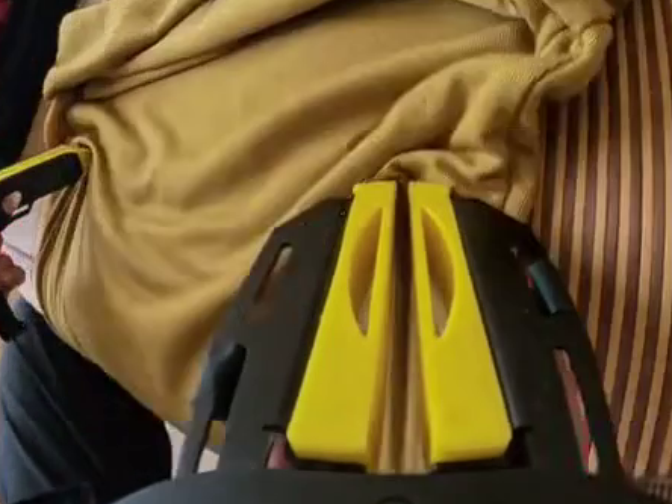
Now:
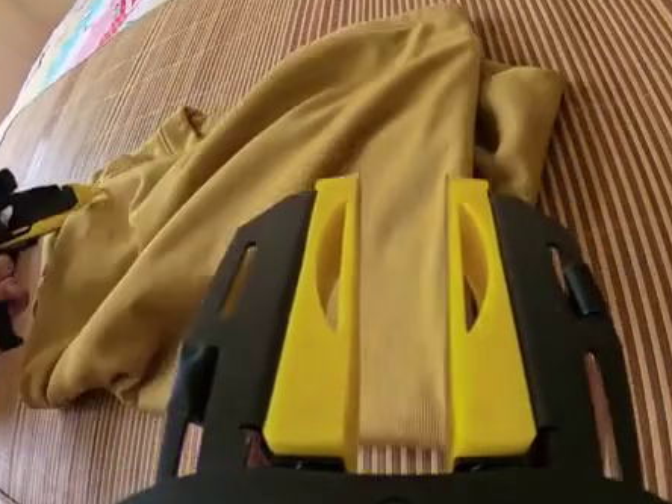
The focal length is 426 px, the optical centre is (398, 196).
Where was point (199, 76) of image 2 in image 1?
out of view
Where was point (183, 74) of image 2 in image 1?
out of view
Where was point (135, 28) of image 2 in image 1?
out of view
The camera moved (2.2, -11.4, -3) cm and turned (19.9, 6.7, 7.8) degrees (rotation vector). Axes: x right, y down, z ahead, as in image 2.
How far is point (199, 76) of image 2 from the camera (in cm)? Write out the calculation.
Same point in image 1: out of view, so can't triangulate
Estimated depth ≈ 53.8 cm
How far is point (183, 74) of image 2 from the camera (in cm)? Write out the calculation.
Same point in image 1: out of view, so can't triangulate
Estimated depth ≈ 55.9 cm
